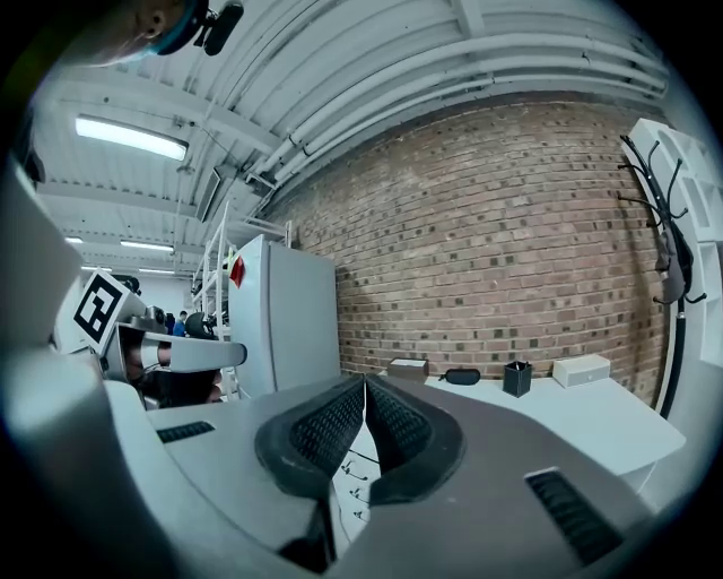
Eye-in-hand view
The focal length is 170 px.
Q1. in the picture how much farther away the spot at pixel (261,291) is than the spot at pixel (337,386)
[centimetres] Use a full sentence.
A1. Taking the spot at pixel (337,386) as the reference, the spot at pixel (261,291) is farther away by 61.5 centimeters.

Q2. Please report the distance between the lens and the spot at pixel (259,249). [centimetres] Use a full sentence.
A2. Seen from the camera, the spot at pixel (259,249) lies at a depth of 72.3 centimeters.

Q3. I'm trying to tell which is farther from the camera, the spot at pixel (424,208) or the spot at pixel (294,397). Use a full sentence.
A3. As for the spot at pixel (424,208) and the spot at pixel (294,397), the farther away is the spot at pixel (424,208).

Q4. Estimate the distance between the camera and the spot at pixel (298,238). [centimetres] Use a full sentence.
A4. The spot at pixel (298,238) lies at roughly 154.2 centimeters from the camera.

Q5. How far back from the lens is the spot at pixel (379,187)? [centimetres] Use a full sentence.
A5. The spot at pixel (379,187) has a depth from the camera of 109.6 centimeters.

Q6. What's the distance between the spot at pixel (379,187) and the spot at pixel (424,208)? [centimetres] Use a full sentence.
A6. The distance from the spot at pixel (379,187) to the spot at pixel (424,208) is 39.1 centimeters.

